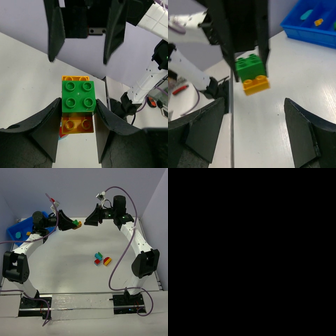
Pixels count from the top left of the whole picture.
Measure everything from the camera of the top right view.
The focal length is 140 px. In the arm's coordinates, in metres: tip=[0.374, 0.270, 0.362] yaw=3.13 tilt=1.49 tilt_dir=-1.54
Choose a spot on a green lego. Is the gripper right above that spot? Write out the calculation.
Green lego: pixel (250, 66)
Spot straight below the gripper: (320, 148)
Offset right in the image ≈ 0.000 m
Offset up in the image ≈ 0.041 m
Image right, in the arm's axes = (cos(yaw), sin(yaw)) = (cos(3.13), sin(3.13)) = (-1.000, 0.012)
Image up, in the arm's axes = (-sin(yaw), cos(yaw)) = (-0.012, -1.000)
Move = offset right × image right + offset up × image up = 0.000 × (-1.000, 0.012) + 0.041 × (-0.012, -1.000) = (0.000, -0.041) m
Target = tip + move = (0.374, 0.270) + (0.000, -0.041) = (0.374, 0.229) m
Distance to move = √(0.000² + (-0.041)²) = 0.041 m
Lined up (within 0.02 m)? 0.041 ≥ 0.02, so no
